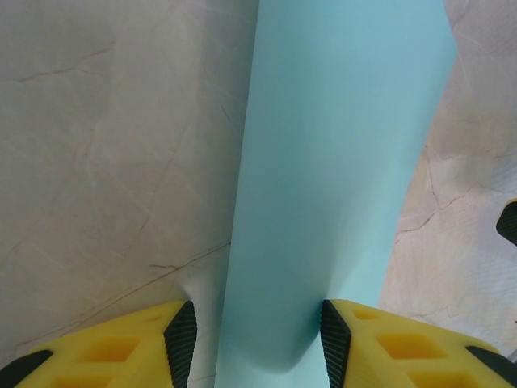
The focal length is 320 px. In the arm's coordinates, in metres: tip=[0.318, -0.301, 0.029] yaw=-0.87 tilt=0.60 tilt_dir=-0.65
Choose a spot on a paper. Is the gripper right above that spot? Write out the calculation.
Paper: pixel (331, 162)
Going straight down, the gripper lands at: (249, 308)
Gap right in the image ≈ 0.030 m
Gap up in the image ≈ 0.042 m
Image right, in the arm's axes = (cos(yaw), sin(yaw)) = (cos(-0.87), sin(-0.87)) = (0.645, -0.764)
Image up, in the arm's axes = (-sin(yaw), cos(yaw)) = (0.764, 0.645)
Move = gap right * image right + gap up * image up = 0.030 * (0.645, -0.764) + 0.042 * (0.764, 0.645) = (0.051, 0.004) m
New position = tip + move = (0.318, -0.301) + (0.051, 0.004) = (0.369, -0.297) m
Length of the move = sqrt(0.051^2 + 0.004^2) = 0.051 m
Lined up (within 0.02 m)? 0.051 >= 0.02, so no
